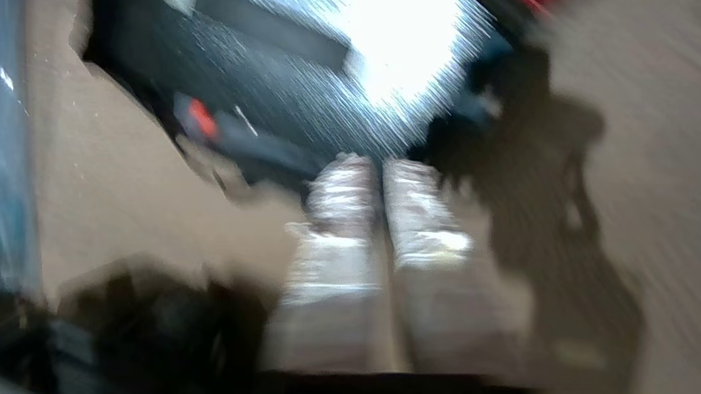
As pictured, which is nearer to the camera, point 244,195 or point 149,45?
point 149,45

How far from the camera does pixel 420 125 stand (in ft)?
0.995

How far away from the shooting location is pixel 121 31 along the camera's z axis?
0.319 m

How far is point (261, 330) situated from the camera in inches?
22.82

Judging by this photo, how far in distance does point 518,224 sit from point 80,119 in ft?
1.815

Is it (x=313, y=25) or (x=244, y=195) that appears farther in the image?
(x=244, y=195)

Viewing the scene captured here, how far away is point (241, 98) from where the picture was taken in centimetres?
32.2

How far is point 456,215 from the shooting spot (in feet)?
1.562

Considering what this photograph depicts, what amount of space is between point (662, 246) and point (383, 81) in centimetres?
35.2

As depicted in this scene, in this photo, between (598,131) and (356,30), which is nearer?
(356,30)

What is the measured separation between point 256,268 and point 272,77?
1.002 feet

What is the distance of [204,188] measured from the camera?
53.4 cm

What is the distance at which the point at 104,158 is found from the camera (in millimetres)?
555

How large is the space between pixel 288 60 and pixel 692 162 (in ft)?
1.285

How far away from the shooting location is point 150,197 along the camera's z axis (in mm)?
555

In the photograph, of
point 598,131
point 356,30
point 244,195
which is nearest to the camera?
point 356,30

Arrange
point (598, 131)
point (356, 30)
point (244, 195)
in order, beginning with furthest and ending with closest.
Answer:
1. point (244, 195)
2. point (598, 131)
3. point (356, 30)

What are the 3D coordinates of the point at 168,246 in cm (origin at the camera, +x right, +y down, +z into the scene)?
(-24.5, 6.7, 57.0)

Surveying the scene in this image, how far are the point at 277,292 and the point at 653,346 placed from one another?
43.5 centimetres

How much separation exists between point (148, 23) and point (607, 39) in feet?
1.308

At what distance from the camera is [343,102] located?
30.7 centimetres

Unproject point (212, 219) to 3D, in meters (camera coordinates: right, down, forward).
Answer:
(-0.176, 0.029, 0.543)

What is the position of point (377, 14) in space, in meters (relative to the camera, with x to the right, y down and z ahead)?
(0.018, -0.120, 0.283)
